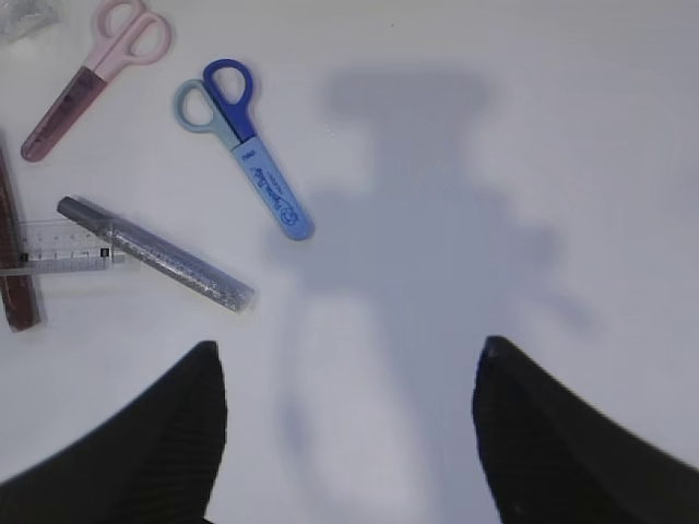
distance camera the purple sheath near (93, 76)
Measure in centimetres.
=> 34.0 centimetres
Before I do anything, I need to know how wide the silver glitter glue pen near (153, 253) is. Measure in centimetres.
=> 1.8 centimetres
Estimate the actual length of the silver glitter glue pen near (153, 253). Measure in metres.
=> 0.131 metres
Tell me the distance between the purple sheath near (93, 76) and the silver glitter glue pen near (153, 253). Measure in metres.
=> 0.122 metres
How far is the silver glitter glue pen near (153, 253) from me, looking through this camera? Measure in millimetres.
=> 316 millimetres
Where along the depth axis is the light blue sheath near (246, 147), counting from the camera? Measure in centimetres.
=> 32.2 centimetres
